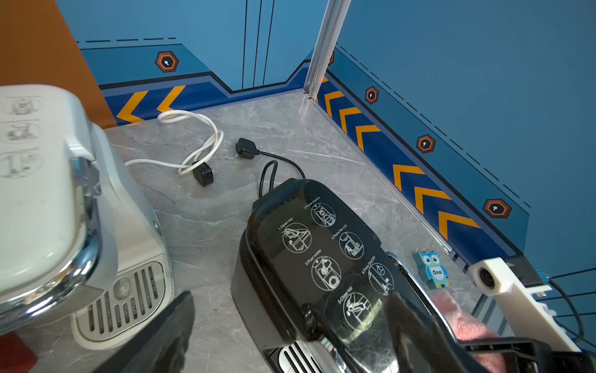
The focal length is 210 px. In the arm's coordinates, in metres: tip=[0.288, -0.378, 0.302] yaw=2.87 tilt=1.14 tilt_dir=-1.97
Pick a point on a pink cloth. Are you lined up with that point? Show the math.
Pink cloth: at (468, 328)
Spot straight below the gripper: (242, 338)
Error right in the picture ≈ 0.201 m
Error up in the picture ≈ 0.000 m
Picture right, in the arm's axes = (cos(yaw), sin(yaw)) = (cos(2.87), sin(2.87)) = (-0.963, 0.268)
Picture up, in the arm's axes = (-sin(yaw), cos(yaw)) = (-0.268, -0.963)
Move = error right · picture right + error up · picture up = 0.201 · (-0.963, 0.268) + 0.000 · (-0.268, -0.963) = (-0.194, 0.054) m
Target = tip + move = (0.288, -0.378) + (-0.194, 0.054) = (0.094, -0.324) m
Distance to move = √((-0.194)² + 0.054²) = 0.201 m
Lined up (within 0.02 m)? 0.201 ≥ 0.02, so no
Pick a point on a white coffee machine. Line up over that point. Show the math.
White coffee machine: at (85, 263)
Spot straight below the gripper: (242, 338)
Error right in the picture ≈ -0.121 m
Error up in the picture ≈ 0.027 m
Picture right, in the arm's axes = (cos(yaw), sin(yaw)) = (cos(2.87), sin(2.87)) = (-0.963, 0.268)
Picture up, in the arm's axes = (-sin(yaw), cos(yaw)) = (-0.268, -0.963)
Move = error right · picture right + error up · picture up = -0.121 · (-0.963, 0.268) + 0.027 · (-0.268, -0.963) = (0.109, -0.058) m
Target = tip + move = (0.288, -0.378) + (0.109, -0.058) = (0.397, -0.436) m
Distance to move = √(0.109² + (-0.058)²) = 0.123 m
Already lined up (within 0.02 m)? 0.123 ≥ 0.02, so no
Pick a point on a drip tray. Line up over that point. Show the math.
Drip tray: at (125, 306)
Spot straight below the gripper: (242, 338)
Error right in the picture ≈ -0.166 m
Error up in the picture ≈ 0.033 m
Picture right, in the arm's axes = (cos(yaw), sin(yaw)) = (cos(2.87), sin(2.87)) = (-0.963, 0.268)
Picture up, in the arm's axes = (-sin(yaw), cos(yaw)) = (-0.268, -0.963)
Move = error right · picture right + error up · picture up = -0.166 · (-0.963, 0.268) + 0.033 · (-0.268, -0.963) = (0.151, -0.076) m
Target = tip + move = (0.288, -0.378) + (0.151, -0.076) = (0.439, -0.454) m
Distance to move = √(0.151² + (-0.076)²) = 0.169 m
Already lined up (within 0.02 m)? 0.169 ≥ 0.02, so no
